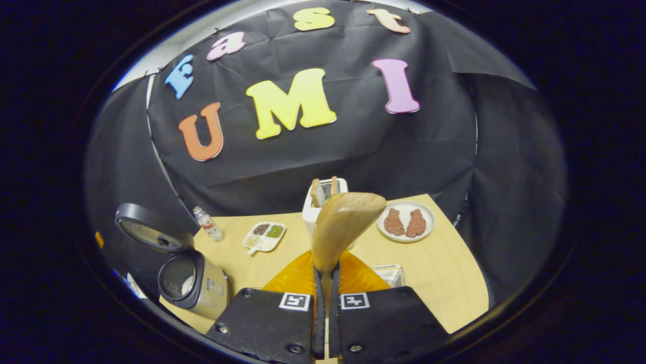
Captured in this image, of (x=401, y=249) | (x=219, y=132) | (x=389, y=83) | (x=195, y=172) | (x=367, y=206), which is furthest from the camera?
(x=195, y=172)

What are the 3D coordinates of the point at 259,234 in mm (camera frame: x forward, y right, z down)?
(596, -262, 229)

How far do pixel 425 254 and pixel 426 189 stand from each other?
20.54 inches

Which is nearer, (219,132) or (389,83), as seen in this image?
(389,83)

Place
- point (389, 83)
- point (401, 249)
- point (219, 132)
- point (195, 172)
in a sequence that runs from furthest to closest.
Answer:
point (195, 172)
point (219, 132)
point (389, 83)
point (401, 249)

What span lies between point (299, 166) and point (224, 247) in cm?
54.2

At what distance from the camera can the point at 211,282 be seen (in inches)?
10.60

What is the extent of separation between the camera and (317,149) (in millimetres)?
698

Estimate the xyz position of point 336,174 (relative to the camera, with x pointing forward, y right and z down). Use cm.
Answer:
(74.9, 5.5, -5.4)

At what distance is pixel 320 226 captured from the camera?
9.2 centimetres

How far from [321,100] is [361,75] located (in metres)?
0.221

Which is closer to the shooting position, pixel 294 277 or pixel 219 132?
pixel 294 277

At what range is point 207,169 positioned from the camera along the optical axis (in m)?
0.732

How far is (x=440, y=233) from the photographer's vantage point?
16.04 inches

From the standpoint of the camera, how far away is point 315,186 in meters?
0.498

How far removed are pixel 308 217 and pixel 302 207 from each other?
42.4 centimetres

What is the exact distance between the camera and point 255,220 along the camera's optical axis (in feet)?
2.353

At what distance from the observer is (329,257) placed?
0.327 ft

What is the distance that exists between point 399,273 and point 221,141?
912 mm

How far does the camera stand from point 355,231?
0.290 ft

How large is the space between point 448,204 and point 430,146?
1.511 ft

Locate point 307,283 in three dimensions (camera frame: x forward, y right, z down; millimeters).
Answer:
(85, -11, 71)

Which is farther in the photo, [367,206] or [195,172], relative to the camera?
[195,172]
